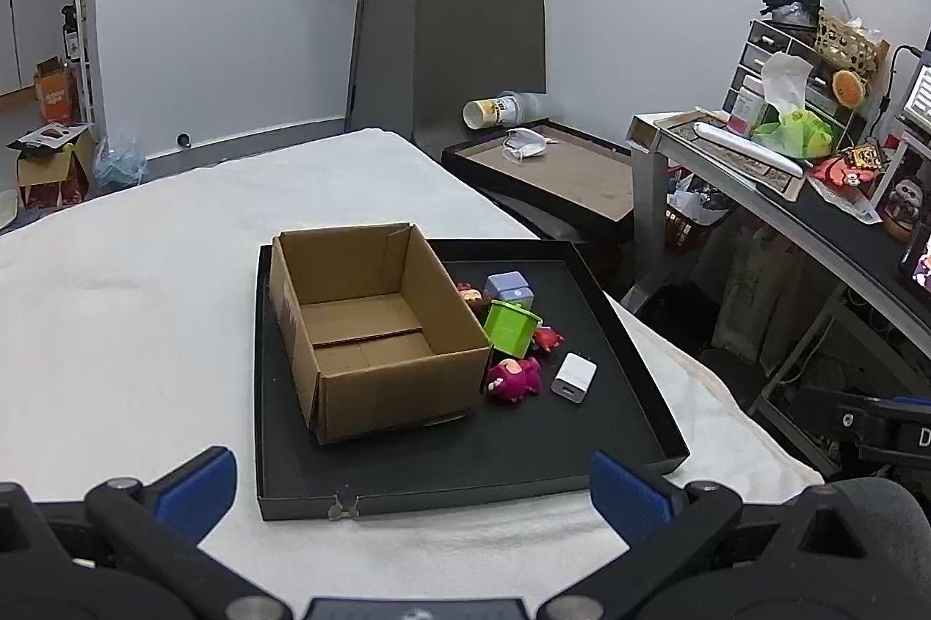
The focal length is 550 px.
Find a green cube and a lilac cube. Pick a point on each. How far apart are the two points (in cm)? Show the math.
Green cube: pixel (511, 328), depth ≈ 53.0 cm
Lilac cube: pixel (509, 289), depth ≈ 58.7 cm
Gap across the image ≈ 4.2 cm
Depth gap = 58.7 - 53.0 = 5.7 cm
Straight-line distance = √(gap across the image² + depth gap²) = √(4.2² + 5.7²) = 7.1 cm
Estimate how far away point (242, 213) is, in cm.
70.8
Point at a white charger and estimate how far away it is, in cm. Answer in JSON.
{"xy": [576, 377], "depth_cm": 53.4}
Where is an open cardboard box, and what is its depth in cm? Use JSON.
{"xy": [377, 324], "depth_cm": 56.0}
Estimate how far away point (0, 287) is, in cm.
54.6
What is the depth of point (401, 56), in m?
1.548
